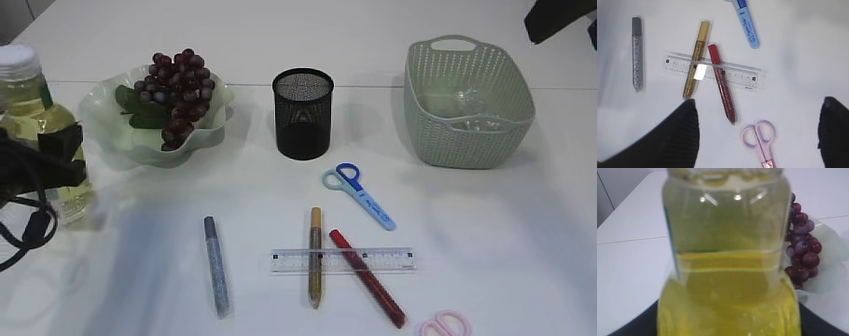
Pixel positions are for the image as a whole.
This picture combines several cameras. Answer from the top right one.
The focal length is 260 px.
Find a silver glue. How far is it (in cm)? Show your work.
Position in the image: (636, 52)
Endpoints: (636, 17), (638, 91)
Size in the image = √((638 - 636)² + (91 - 17)²) = 74 px
Physical size ≈ 12.9 cm
Distance from the camera = focal length · physical size / size in the image = 260 · 12.9 / 74 = 45.3 cm
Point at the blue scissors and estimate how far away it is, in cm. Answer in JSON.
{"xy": [743, 10], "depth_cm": 41.3}
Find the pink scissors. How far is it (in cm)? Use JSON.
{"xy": [764, 148], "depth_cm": 38.9}
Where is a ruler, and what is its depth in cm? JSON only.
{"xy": [713, 70], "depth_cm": 41.5}
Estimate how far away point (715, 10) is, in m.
0.433
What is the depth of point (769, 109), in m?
0.396
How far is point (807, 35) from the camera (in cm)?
39.1
